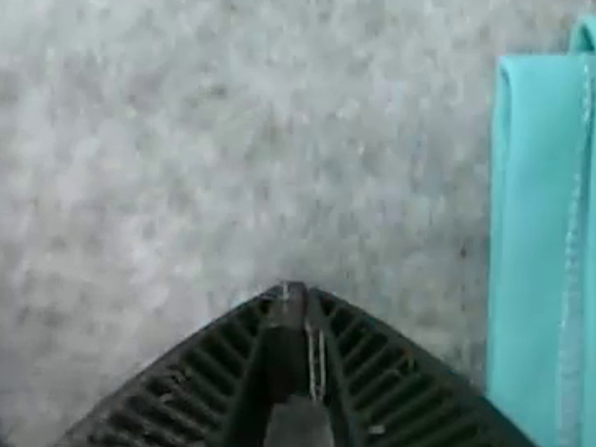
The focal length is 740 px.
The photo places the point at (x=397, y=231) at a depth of 124 millimeters.
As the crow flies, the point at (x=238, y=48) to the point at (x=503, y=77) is 44 millimeters.
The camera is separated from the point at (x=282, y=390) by 116 millimeters.
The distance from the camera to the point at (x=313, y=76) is 122 millimeters.
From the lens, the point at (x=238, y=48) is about 121 millimeters away.
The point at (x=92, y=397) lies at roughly 127 millimeters from the camera.
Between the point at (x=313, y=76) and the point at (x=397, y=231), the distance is 29 millimeters.
